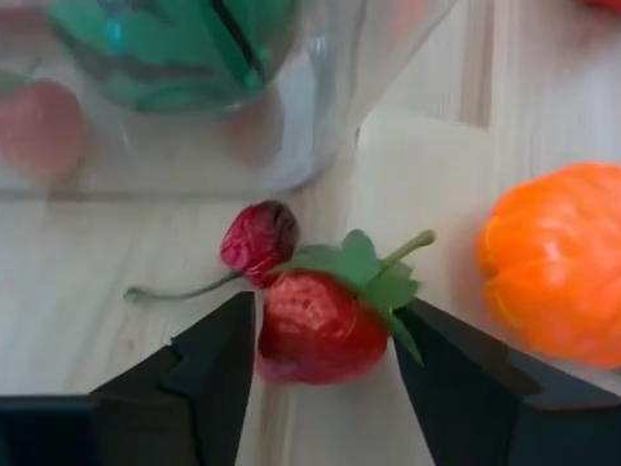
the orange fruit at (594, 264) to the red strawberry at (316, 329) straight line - 6.5 cm.
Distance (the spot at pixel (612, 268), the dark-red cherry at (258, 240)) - 8.3 cm.
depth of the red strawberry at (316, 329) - 9.2 cm.
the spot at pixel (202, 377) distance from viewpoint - 6.1 cm.
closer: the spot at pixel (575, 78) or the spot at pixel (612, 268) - The spot at pixel (612, 268).
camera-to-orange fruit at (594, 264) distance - 9.8 cm.
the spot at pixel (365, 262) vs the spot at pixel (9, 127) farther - The spot at pixel (9, 127).
